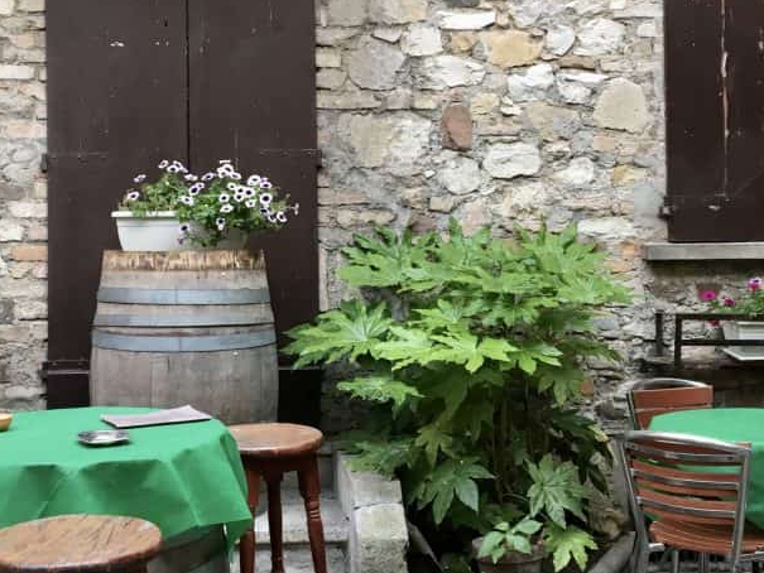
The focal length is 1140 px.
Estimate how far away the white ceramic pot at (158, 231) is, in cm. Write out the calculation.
Edges: (115, 230), (192, 230)
Actual size ≈ 30.0 cm
Size in the image = 192 - 115 = 77 px
Depth = focal length · actual size / size in the image = 1140 · 30.0 / 77 = 444.2 cm
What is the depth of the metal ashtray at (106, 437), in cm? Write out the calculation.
Edges: (78, 439), (129, 437)
Actual size ≈ 12.2 cm
Size in the image = √((129 - 78)² + (439 - 437)²) = 51 px
Depth = focal length · actual size / size in the image = 1140 · 12.2 / 51 = 272.7 cm
